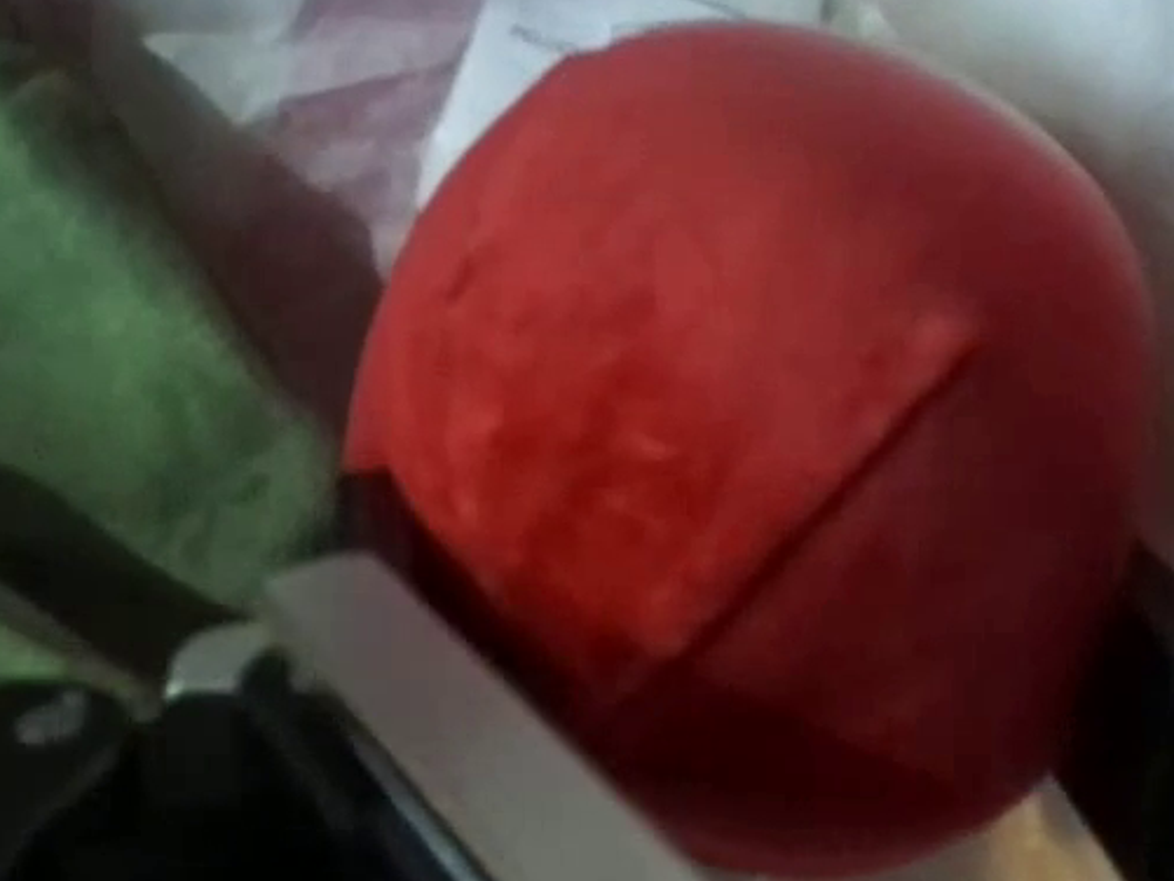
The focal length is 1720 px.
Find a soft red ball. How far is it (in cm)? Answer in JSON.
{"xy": [751, 413], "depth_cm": 12.4}
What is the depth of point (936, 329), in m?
0.122
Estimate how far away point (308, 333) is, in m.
0.194
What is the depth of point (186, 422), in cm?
17.8
